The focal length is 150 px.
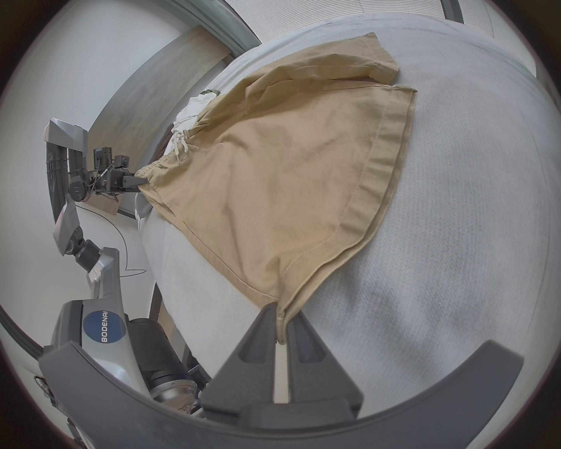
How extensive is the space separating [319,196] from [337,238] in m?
0.037

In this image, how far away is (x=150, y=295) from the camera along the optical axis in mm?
949

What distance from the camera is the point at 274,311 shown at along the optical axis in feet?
0.249

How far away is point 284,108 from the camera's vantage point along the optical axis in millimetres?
172

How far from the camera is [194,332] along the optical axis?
143mm

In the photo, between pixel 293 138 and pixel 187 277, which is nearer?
pixel 293 138

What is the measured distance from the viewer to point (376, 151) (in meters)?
0.095

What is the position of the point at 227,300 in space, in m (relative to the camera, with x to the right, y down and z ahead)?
(-0.050, 0.071, 0.130)

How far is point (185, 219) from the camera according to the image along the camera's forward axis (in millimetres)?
205

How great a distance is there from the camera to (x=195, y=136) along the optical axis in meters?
0.271

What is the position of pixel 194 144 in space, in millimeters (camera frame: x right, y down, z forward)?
(-182, -170, 273)

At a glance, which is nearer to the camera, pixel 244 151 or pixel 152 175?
pixel 244 151

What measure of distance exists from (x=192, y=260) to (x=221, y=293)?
7.3 centimetres

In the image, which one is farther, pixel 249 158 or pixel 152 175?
pixel 152 175

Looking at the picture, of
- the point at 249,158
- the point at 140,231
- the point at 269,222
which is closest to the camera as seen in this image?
the point at 269,222

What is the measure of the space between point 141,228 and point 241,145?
57.2cm

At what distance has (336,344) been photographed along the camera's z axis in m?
0.076

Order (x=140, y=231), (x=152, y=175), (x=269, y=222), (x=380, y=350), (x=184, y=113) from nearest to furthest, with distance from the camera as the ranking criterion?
(x=380, y=350), (x=269, y=222), (x=152, y=175), (x=184, y=113), (x=140, y=231)

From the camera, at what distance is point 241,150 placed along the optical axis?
0.614 ft

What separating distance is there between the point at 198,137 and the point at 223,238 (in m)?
0.255

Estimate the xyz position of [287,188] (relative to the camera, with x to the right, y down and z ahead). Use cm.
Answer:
(0.7, -3.2, 13.1)

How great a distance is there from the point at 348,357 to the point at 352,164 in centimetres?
13.3

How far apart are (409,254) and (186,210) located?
26.4 centimetres
